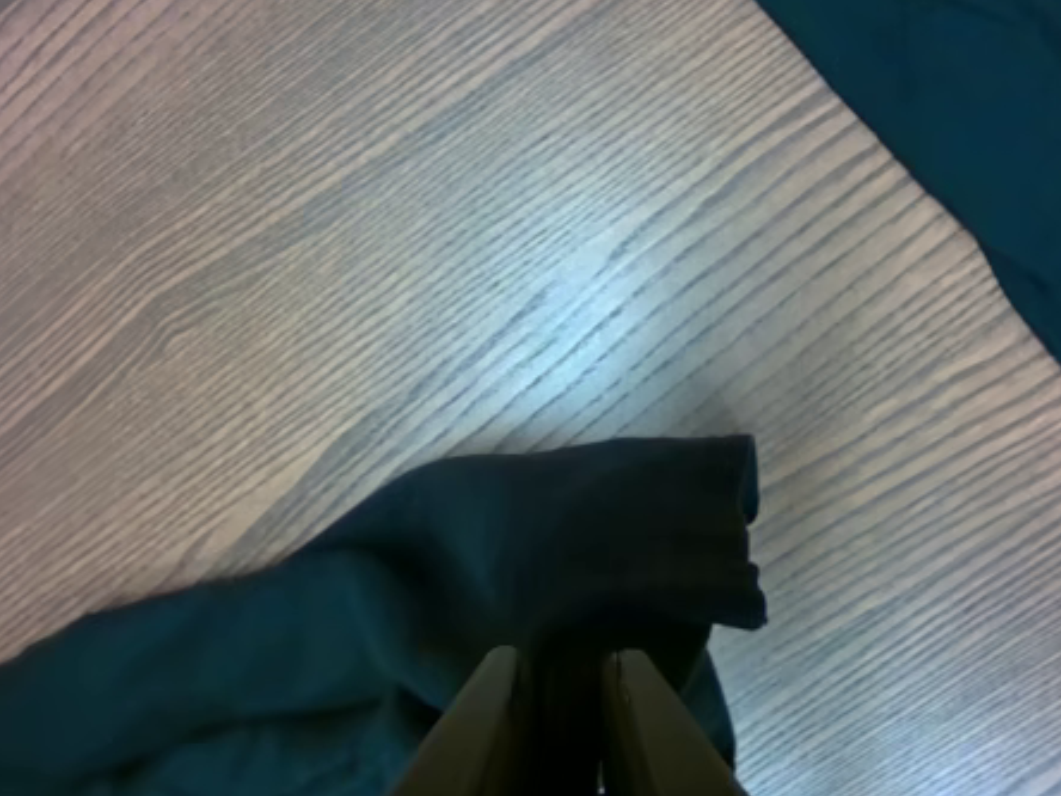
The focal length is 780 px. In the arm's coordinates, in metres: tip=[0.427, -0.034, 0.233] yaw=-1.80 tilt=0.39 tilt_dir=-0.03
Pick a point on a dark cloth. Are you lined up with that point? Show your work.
Dark cloth: pixel (223, 708)
Spot straight below the gripper: (615, 463)
Gap right in the image ≈ -0.178 m
Gap up in the image ≈ -0.114 m
Image right, in the arm's axes = (cos(yaw), sin(yaw)) = (cos(-1.80), sin(-1.80)) = (-0.227, -0.974)
Image up, in the arm's axes = (-sin(yaw), cos(yaw)) = (0.974, -0.227)
Move = gap right · image right + gap up · image up = -0.178 · (-0.227, -0.974) + (-0.114) · (0.974, -0.227) = (-0.071, 0.199) m
New position = tip + move = (0.427, -0.034) + (-0.071, 0.199) = (0.356, 0.165) m
Length of the move = √((-0.071)² + 0.199²) = 0.211 m
Lined up (within 0.02 m)? 0.211 ≥ 0.02, so no
